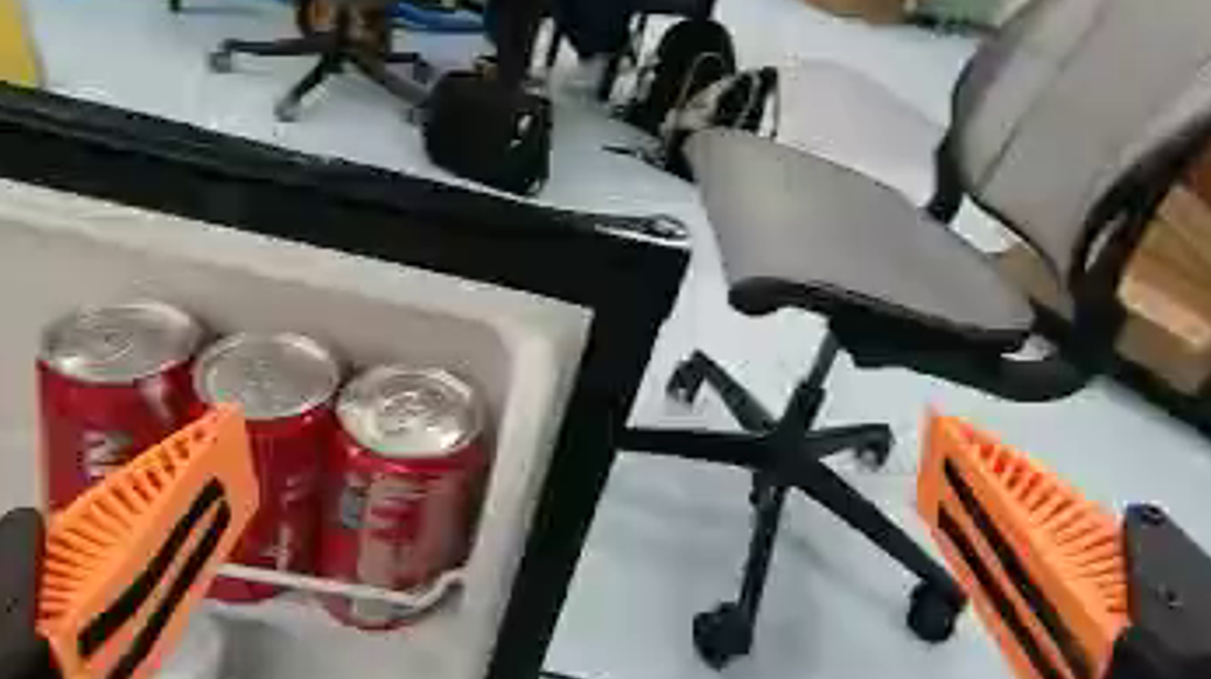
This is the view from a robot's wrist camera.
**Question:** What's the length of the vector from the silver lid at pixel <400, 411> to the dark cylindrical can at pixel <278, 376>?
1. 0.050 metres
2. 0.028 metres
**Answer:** 1. 0.050 metres

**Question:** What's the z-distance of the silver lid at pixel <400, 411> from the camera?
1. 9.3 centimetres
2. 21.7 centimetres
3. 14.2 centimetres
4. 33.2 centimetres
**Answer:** 4. 33.2 centimetres

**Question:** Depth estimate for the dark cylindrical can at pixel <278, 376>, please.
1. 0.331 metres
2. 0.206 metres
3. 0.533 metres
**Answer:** 1. 0.331 metres

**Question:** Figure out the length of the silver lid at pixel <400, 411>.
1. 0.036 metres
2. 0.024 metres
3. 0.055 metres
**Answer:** 3. 0.055 metres

